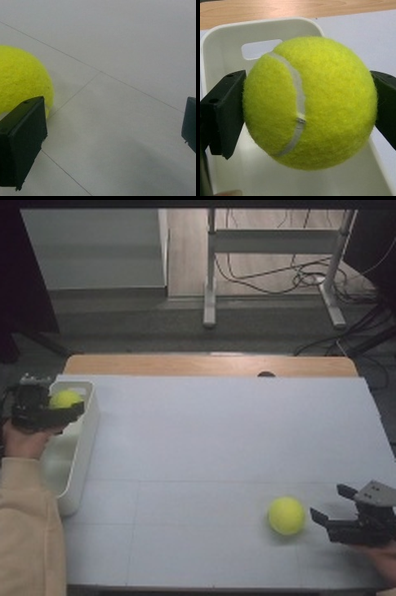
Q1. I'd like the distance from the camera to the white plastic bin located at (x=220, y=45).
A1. About 154mm.

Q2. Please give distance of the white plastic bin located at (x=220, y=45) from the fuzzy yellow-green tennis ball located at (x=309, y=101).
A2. About 119mm.

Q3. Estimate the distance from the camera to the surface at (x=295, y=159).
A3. About 81mm.

